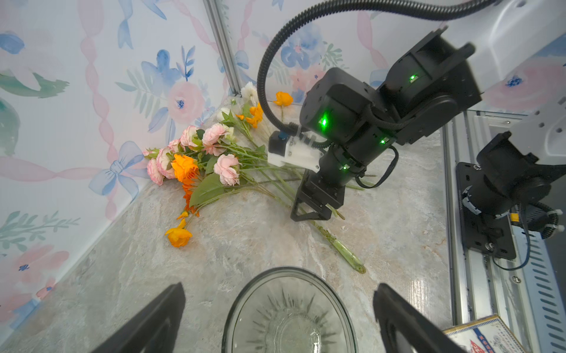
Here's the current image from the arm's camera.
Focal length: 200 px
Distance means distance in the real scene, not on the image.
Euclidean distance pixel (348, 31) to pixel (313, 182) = 456 millimetres
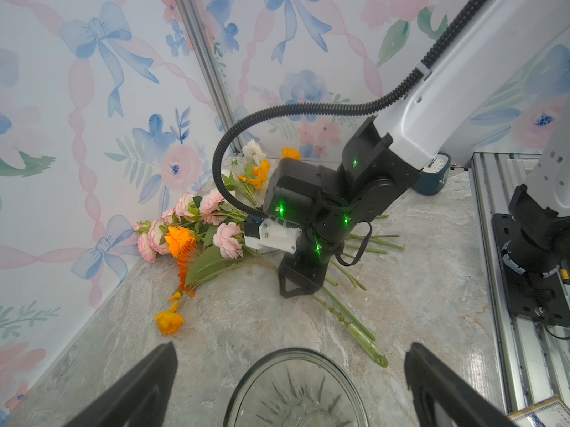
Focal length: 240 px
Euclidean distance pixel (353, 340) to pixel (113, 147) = 596 millimetres
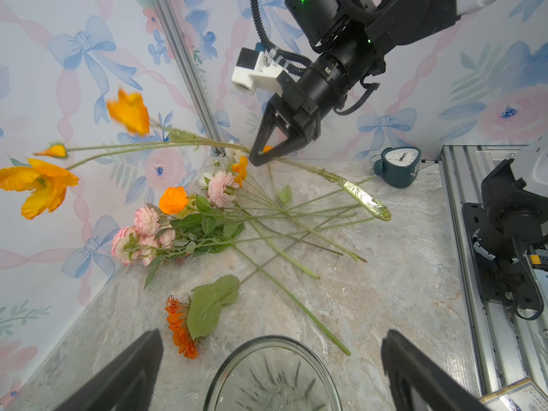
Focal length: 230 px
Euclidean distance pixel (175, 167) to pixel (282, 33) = 459 millimetres
